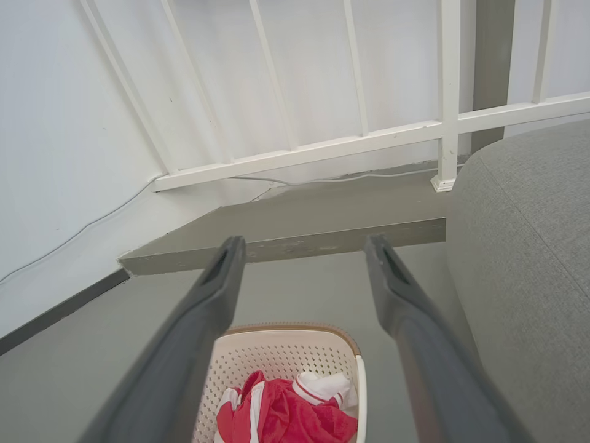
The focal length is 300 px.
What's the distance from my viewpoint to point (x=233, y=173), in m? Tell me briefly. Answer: Around 0.870 m.
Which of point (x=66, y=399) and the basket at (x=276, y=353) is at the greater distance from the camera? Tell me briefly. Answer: Farther: point (x=66, y=399)
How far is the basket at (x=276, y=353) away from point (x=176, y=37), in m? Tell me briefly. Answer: approx 0.711 m
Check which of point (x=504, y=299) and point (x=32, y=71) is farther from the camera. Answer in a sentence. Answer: The farther one is point (x=32, y=71).
